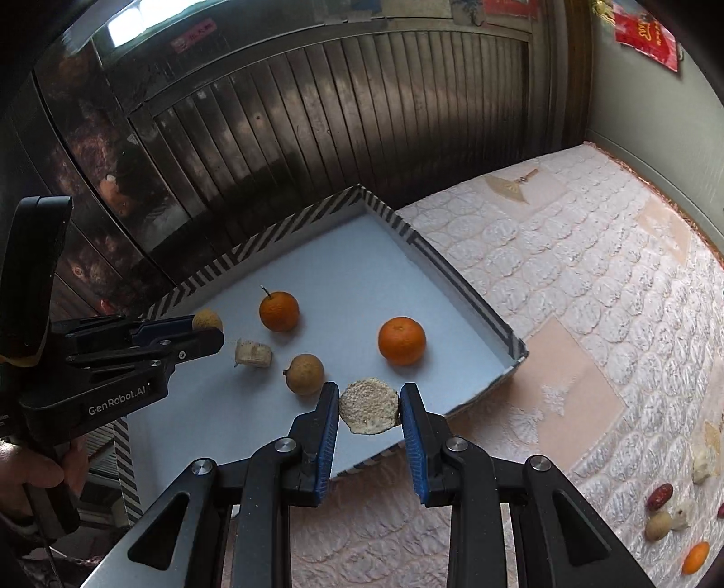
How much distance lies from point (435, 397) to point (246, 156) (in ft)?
1.02

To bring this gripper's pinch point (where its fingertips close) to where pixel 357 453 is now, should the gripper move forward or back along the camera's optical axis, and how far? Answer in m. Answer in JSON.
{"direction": "forward", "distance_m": 0.036}

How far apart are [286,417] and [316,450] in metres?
0.12

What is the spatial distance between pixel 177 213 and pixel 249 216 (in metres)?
0.10

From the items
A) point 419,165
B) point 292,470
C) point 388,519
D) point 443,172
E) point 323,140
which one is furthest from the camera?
point 443,172

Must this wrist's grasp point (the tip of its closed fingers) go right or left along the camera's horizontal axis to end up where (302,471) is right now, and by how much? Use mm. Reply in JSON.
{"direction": "left", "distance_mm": 19}

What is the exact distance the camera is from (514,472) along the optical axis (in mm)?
66

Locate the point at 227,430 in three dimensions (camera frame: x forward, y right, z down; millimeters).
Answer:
(190, -108, 87)

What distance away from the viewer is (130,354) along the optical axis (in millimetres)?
104

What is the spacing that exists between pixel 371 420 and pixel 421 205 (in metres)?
0.25

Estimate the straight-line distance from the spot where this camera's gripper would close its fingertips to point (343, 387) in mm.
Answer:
66

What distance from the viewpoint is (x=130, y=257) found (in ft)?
0.80

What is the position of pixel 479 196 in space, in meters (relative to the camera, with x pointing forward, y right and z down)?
(0.273, 0.130, -0.140)

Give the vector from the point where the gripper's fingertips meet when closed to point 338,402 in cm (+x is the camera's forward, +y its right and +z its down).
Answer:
(-1.5, -1.2, -0.2)

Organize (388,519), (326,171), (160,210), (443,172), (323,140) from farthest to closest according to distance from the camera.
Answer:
(443,172) → (326,171) → (323,140) → (160,210) → (388,519)

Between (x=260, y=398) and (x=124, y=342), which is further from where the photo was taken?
(x=260, y=398)

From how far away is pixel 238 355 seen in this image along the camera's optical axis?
19.3 centimetres

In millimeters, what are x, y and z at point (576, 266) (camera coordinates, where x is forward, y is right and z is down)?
(205, 202, -52)

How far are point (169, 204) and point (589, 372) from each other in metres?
0.43

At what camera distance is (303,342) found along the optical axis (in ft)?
0.72

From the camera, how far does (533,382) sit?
0.540 ft

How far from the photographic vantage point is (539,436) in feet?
0.48

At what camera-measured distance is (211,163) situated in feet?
0.78

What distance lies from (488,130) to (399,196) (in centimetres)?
22.9

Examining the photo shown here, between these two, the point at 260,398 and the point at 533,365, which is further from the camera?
the point at 260,398

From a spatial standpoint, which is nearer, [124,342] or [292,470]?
[292,470]

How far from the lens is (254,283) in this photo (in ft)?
0.87
